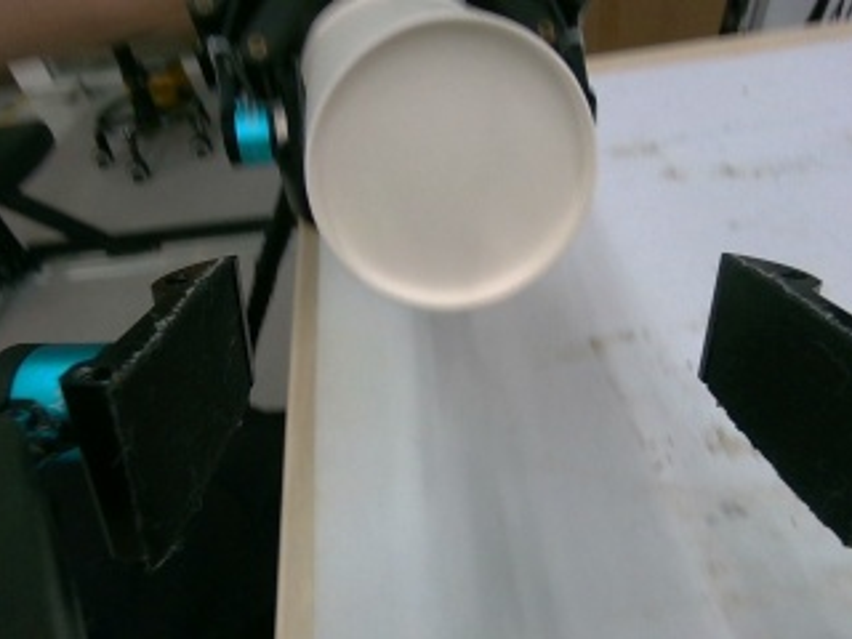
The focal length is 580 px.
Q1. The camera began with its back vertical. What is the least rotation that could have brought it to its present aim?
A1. About 43 degrees

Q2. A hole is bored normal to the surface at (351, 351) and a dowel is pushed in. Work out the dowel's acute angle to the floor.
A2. About 90 degrees

